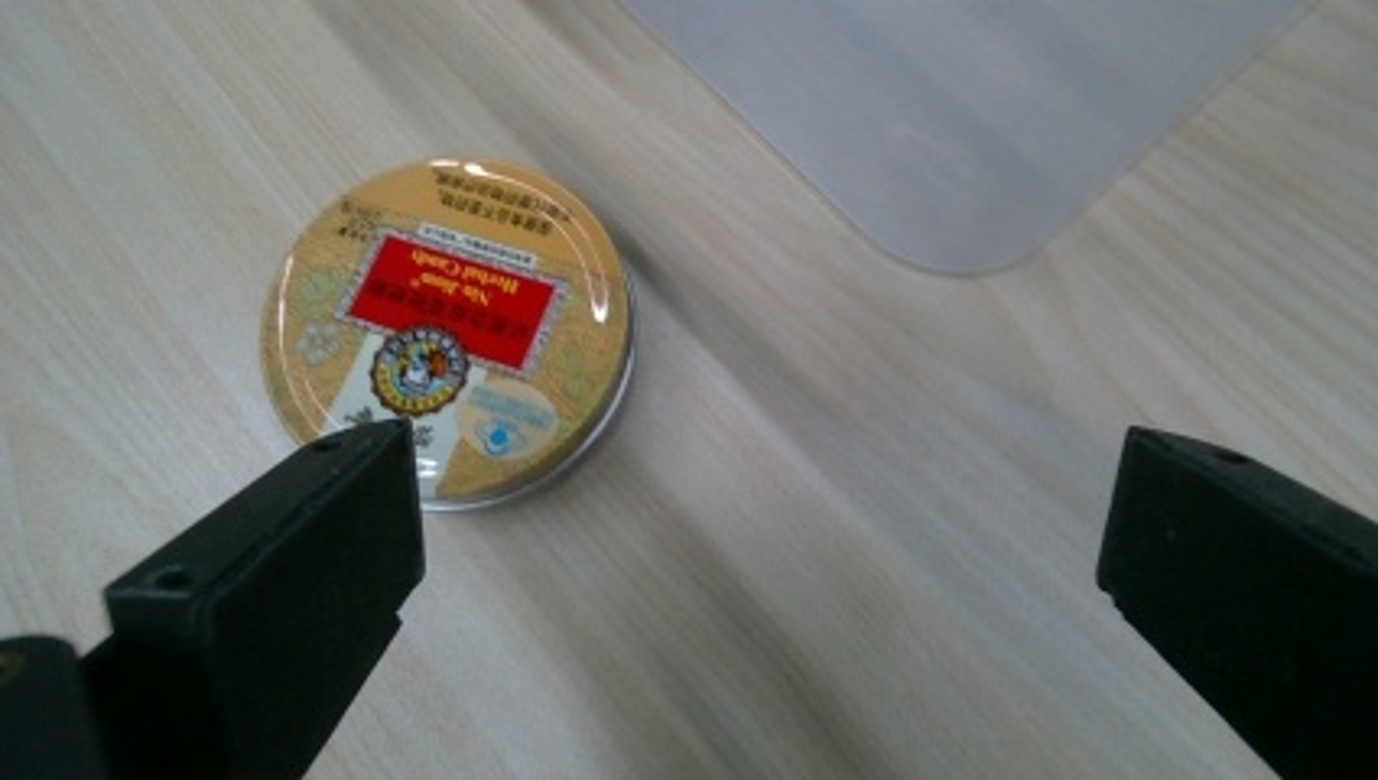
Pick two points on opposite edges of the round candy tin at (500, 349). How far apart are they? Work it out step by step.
Real size ≈ 7.1 cm
Endpoints: (295, 242), (612, 408)
Size in the image = √((612 − 295)² + (408 − 242)²) = 358 px
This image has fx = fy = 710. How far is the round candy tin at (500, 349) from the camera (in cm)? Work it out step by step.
Depth = focal length × real size ÷ size in the image = 710 × 7.1 ÷ 358 = 14.1 cm
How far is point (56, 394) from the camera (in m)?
0.154
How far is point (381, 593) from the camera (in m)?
0.076
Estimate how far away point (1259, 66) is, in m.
0.179
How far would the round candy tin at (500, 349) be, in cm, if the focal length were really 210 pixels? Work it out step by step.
Depth = focal length × real size ÷ size in the image = 210 × 7.1 ÷ 358 = 4.2 cm
